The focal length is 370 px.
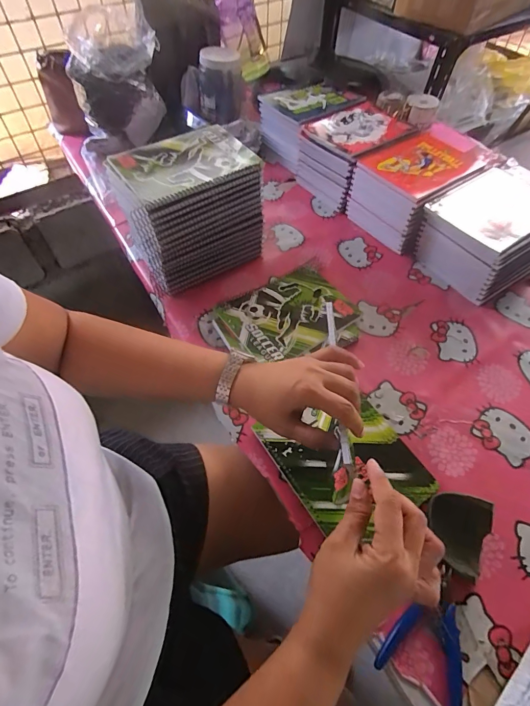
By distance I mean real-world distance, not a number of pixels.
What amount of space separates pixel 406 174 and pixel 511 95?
96.7 cm

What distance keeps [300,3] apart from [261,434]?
131.4 cm

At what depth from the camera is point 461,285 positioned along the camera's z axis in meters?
0.66

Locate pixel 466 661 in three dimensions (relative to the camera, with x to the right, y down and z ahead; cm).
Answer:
(20.9, 32.1, 38.8)

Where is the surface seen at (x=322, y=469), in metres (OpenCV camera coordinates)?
(0.075, 0.150, 0.481)

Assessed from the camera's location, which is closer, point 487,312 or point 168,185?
point 168,185

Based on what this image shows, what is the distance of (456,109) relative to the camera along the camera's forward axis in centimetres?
113.3

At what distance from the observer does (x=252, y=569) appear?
1.04 meters

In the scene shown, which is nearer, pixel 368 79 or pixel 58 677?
pixel 58 677

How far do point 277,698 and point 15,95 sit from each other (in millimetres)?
1253

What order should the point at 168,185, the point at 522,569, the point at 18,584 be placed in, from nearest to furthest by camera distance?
the point at 18,584 < the point at 522,569 < the point at 168,185

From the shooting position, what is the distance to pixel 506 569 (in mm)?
433

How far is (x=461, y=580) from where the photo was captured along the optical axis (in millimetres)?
420

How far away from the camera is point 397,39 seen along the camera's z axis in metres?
1.37

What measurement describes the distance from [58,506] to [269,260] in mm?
568

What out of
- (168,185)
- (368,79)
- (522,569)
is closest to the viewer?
(522,569)

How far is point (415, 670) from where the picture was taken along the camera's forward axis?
0.38m

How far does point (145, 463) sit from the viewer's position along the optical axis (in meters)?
0.47

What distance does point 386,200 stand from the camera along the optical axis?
67.8cm

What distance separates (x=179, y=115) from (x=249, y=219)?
0.53 meters

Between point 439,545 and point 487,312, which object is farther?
point 487,312

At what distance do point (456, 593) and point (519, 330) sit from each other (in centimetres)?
42.4

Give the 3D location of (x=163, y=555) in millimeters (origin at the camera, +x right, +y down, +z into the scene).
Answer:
(-105, 208, 383)
